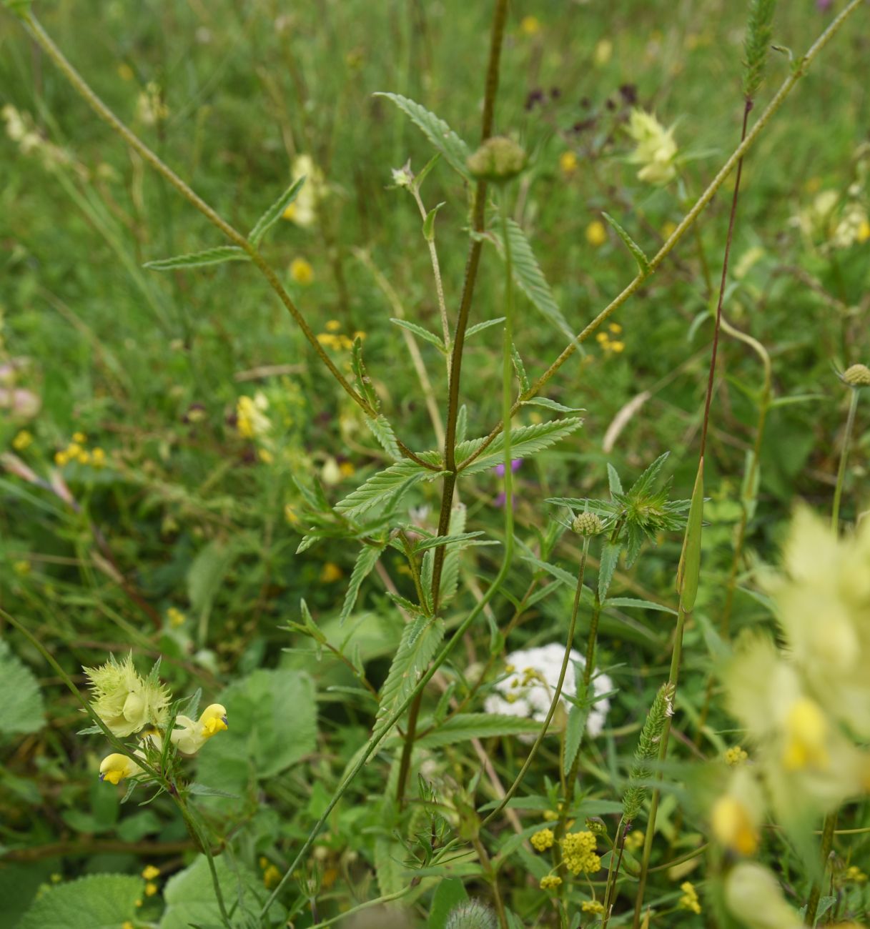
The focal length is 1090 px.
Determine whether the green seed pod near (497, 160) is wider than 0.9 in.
no
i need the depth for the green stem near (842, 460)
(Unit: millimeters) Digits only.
317
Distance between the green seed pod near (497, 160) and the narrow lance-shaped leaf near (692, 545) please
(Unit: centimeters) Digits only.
12.7
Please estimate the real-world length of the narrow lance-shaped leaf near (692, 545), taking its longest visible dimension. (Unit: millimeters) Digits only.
41
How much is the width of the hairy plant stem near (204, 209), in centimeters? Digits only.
0.2
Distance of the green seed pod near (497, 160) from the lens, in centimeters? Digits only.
21.8
